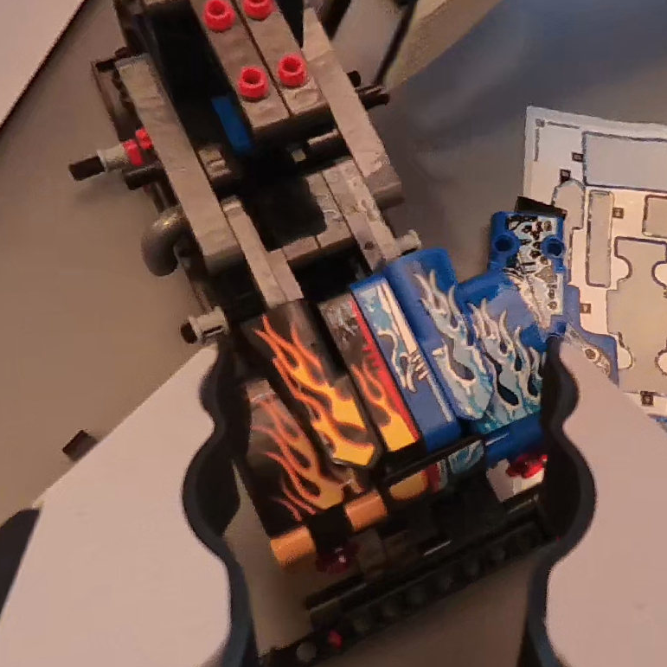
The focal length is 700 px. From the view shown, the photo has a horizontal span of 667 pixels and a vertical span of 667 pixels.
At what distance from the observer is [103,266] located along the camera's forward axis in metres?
0.221

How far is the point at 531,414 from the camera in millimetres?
141

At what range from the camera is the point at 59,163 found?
0.773 feet

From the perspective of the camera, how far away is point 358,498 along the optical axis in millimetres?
136

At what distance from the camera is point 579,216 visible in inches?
9.11

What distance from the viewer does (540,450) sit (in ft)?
0.505

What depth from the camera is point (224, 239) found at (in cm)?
14.9
